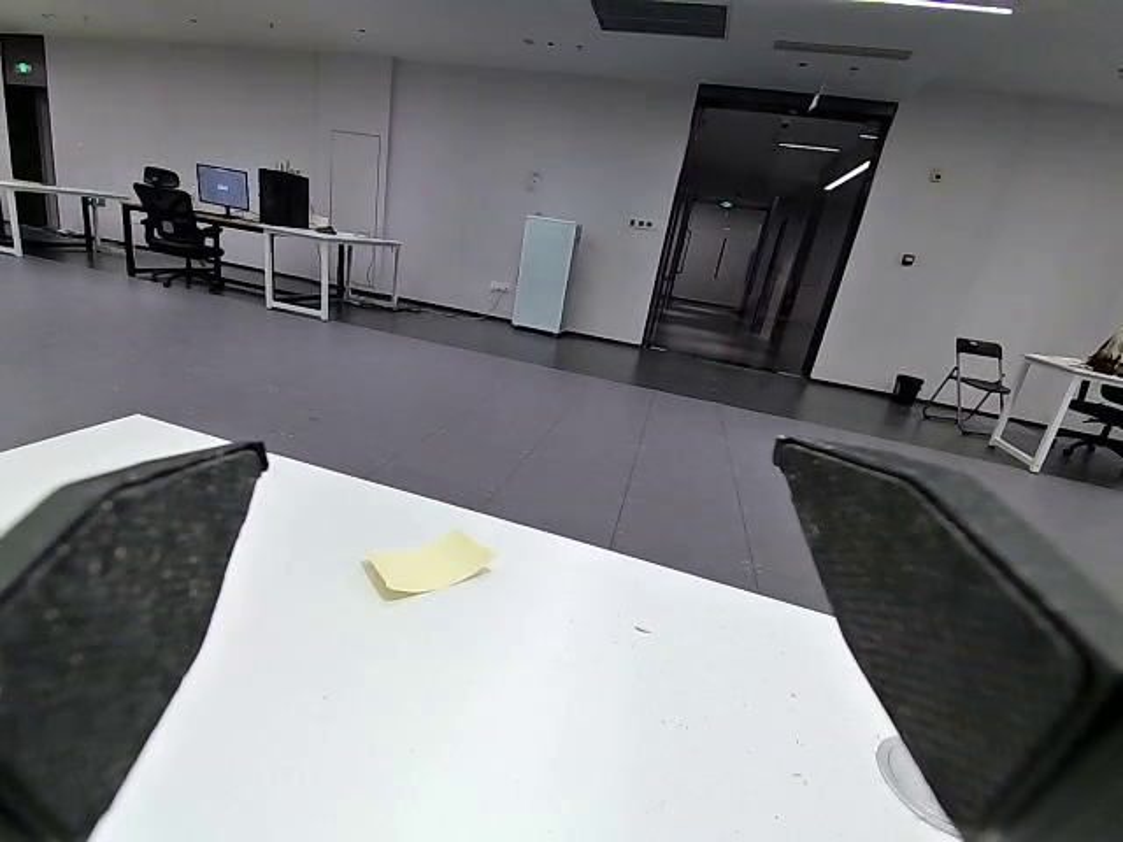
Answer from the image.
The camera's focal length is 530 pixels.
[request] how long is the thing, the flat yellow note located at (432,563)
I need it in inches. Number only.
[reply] 4.0
